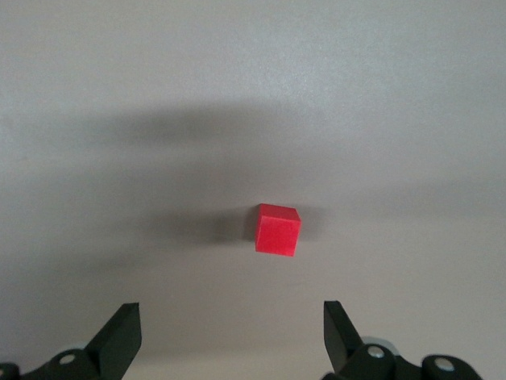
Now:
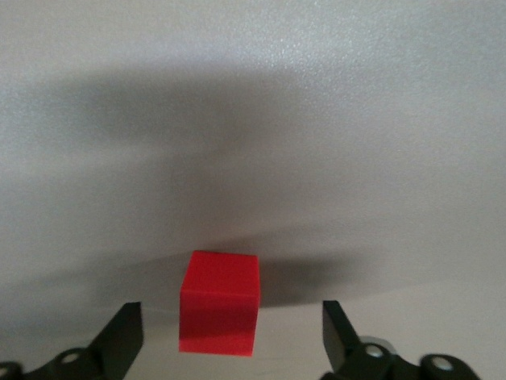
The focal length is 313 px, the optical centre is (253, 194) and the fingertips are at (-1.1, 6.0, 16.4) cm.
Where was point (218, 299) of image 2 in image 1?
[279, 222]
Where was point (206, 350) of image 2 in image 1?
[270, 249]
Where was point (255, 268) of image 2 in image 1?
[296, 213]
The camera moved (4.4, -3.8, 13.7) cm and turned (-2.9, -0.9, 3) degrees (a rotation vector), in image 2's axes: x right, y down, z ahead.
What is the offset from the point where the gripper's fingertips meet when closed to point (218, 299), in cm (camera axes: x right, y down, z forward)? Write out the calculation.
Match in image 1: (279, 222)
Lens distortion: small
With the camera's turn undone = (279, 222) rotated by (2.9, 0.9, -3) degrees = (285, 205)
Parallax in y = 205 - 299 = -94 px
Pixels from centre = 205 - 194 = 11 px
Depth = (focal length * move down - pixels from centre * move ahead) / parallax = (313 * (-3.8) - 11 * 13.7) / (-94) = (-1189.4 - 150.7) / (-94) = -1340.1 / (-94) = 14.3 cm
Right of the camera = (x - centre x) * depth / focal length = (218 - 253) * 14.3 / 313 = -1.6 cm
Down from the camera = (y - centre y) * depth / focal length = (299 - 194) * 14.3 / 313 = 4.8 cm
From the fingertips = (right, down, depth) - fingertips = (-1.6, 4.8, 14.3) - (-1.1, 6.0, 16.4) = (-0.5, -1.2, -2.1) cm
Between the fingers? maybe
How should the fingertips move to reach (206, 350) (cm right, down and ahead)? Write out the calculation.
Match in image 1: (270, 249)
Lens distortion: small
With the camera's turn undone = (270, 249) rotated by (2.9, 0.9, -3) degrees = (277, 232)
Parallax in y = 232 - 350 = -118 px
Pixels from centre = 232 - 194 = 38 px
Depth = (focal length * move down - pixels from centre * move ahead) / parallax = (313 * (-3.8) - 38 * 13.7) / (-118) = (-1189.4 - 520.6) / (-118) = -1710 / (-118) = 14.5 cm
Right of the camera = (x - centre x) * depth / focal length = (206 - 253) * 14.5 / 313 = -2.2 cm
Down from the camera = (y - centre y) * depth / focal length = (350 - 194) * 14.5 / 313 = 7.2 cm
From the fingertips = (right, down, depth) - fingertips = (-2.2, 7.2, 14.5) - (-1.1, 6.0, 16.4) = (-1.1, 1.2, -1.9) cm
Between the fingers? maybe
